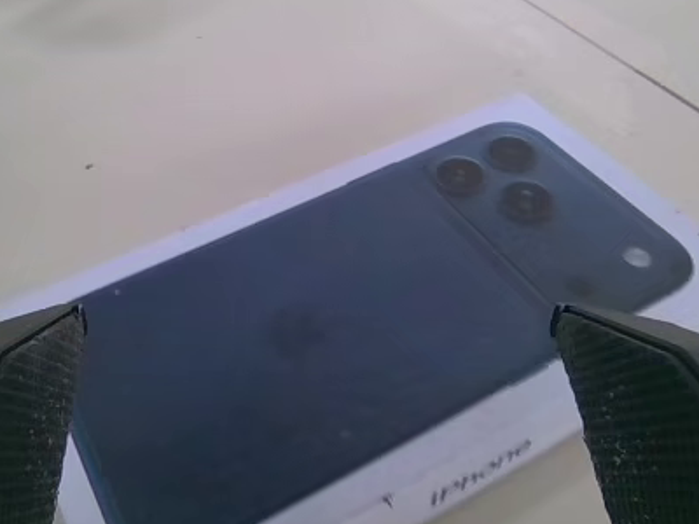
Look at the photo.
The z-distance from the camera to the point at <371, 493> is 148 mm.
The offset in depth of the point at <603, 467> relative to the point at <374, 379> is -69 mm.
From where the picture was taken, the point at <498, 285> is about 183 mm away.
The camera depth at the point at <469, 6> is 329 mm.
